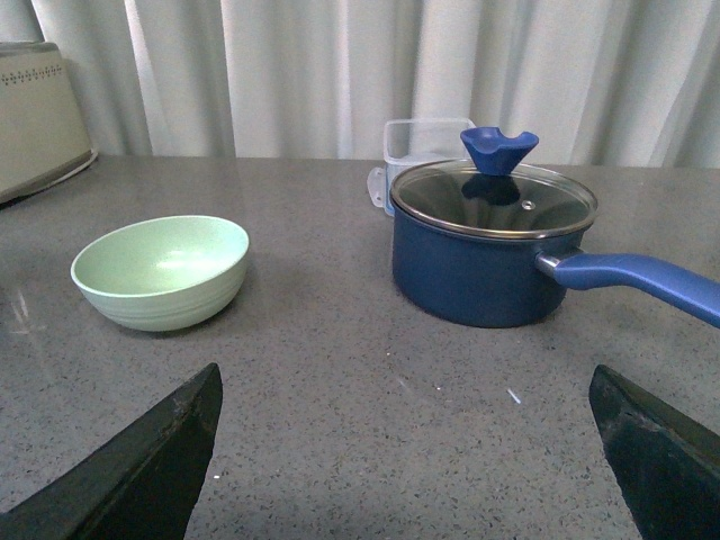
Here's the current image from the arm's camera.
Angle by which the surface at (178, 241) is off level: 72 deg
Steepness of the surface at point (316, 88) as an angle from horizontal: 88 deg
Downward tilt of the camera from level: 30 deg
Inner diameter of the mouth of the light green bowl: 0.129 meters
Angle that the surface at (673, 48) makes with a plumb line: 5 deg
